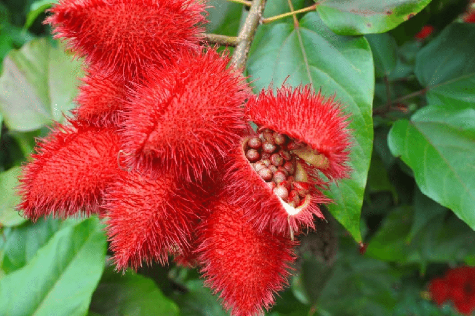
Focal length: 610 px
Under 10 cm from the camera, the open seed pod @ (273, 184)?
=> no
